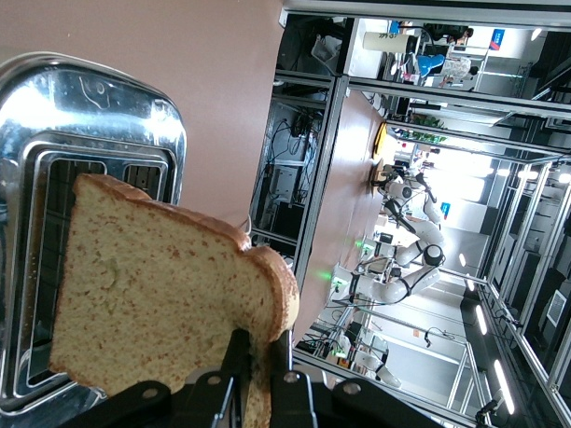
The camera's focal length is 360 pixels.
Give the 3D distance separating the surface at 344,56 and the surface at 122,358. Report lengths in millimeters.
I get 1316 millimeters.
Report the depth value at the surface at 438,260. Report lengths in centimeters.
The depth is 222.0 centimeters.
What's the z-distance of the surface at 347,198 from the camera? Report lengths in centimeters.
The depth is 187.5 centimeters.
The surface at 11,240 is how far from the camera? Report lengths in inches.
About 7.0 inches from the camera.
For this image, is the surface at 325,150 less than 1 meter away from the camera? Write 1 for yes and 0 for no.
0
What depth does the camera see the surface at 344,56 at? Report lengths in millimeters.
1291 millimeters from the camera.
